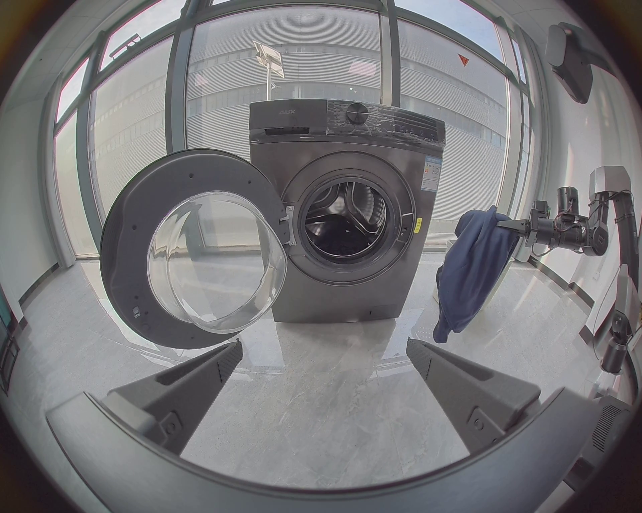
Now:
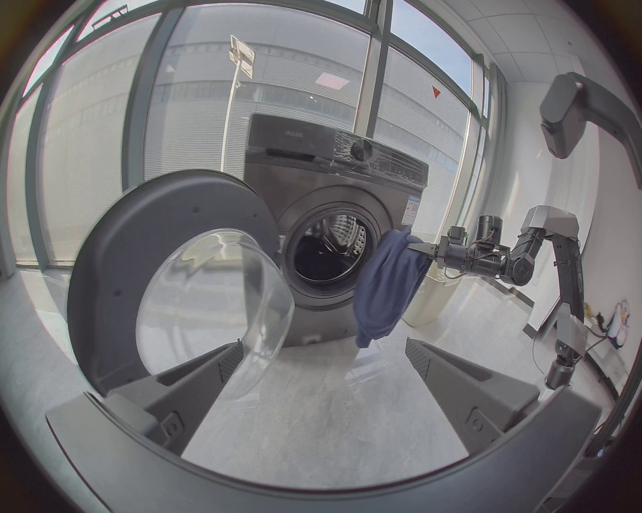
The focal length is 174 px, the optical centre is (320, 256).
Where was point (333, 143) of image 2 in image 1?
[326, 113]
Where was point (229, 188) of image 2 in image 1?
[222, 159]
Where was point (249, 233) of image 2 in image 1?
[245, 197]
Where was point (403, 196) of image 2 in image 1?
[416, 157]
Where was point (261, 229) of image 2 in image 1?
[259, 195]
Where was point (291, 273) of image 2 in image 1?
[304, 244]
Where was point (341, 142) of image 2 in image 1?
[335, 110]
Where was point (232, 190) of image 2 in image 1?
[225, 161]
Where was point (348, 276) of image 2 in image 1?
[369, 251]
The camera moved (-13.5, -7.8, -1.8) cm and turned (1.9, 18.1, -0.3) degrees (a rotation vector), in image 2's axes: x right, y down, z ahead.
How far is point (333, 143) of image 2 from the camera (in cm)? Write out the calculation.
Same point in image 1: (326, 113)
Lens distortion: too large to triangulate
Depth by eye ≈ 39.2 cm
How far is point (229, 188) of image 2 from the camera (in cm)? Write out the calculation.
Same point in image 1: (222, 159)
Lens distortion: too large to triangulate
Depth by eye ≈ 22.5 cm
